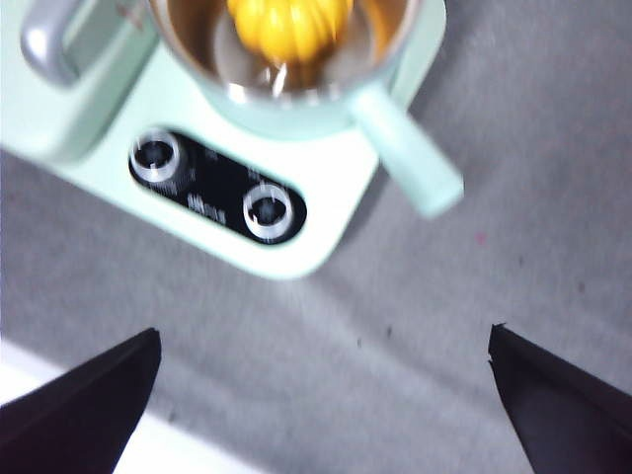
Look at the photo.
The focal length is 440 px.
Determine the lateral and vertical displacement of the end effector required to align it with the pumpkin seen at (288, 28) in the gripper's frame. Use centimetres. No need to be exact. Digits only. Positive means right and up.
(-2, 9)

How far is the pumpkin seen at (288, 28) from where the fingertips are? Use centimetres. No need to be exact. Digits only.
22

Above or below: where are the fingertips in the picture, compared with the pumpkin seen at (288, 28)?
below

